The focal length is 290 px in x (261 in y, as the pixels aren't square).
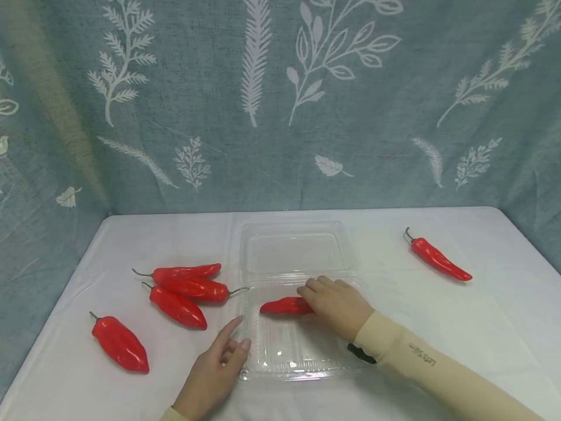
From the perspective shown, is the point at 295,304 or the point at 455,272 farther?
the point at 455,272

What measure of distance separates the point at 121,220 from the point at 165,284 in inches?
10.44

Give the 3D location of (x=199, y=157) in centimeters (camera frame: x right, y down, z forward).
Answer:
(-17.0, -12.2, 59.9)

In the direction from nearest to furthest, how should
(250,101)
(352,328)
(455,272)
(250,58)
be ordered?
(352,328) < (250,58) < (250,101) < (455,272)

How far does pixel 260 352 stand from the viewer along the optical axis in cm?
47.5

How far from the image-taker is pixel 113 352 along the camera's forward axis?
44.5 cm

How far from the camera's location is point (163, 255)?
60.2 centimetres

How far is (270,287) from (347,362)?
0.185 metres

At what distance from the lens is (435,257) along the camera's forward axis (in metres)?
0.598

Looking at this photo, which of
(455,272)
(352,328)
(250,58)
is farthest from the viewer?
(455,272)

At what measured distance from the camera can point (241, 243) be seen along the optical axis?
2.077 feet

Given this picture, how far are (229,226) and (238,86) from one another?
0.337m

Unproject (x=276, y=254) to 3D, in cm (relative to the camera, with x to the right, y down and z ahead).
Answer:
(-1.0, 10.4, 61.1)

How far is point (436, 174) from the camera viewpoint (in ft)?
2.199

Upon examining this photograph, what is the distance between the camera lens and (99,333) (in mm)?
461

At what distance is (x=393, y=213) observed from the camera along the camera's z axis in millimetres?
730

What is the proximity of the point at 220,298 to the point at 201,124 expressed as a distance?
356mm

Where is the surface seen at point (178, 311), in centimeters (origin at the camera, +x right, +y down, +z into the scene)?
(-17.7, 19.3, 49.4)

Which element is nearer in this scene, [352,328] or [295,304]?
[352,328]

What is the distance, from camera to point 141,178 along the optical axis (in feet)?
2.033

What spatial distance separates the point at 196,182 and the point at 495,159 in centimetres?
66.6

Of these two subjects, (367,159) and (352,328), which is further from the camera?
(367,159)

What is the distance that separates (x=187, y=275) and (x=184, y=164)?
0.254m
